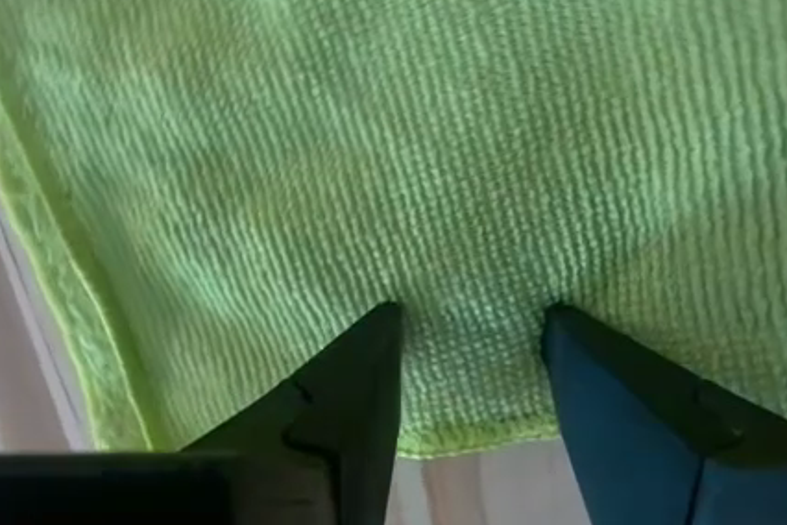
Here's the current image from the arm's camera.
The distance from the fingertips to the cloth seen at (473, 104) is 1.7 in.
